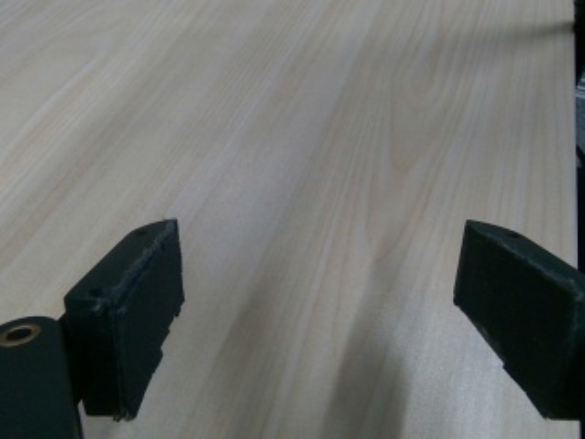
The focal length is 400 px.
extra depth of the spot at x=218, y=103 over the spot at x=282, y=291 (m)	0.047
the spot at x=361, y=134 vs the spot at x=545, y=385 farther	spot at x=361, y=134
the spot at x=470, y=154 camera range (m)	0.173
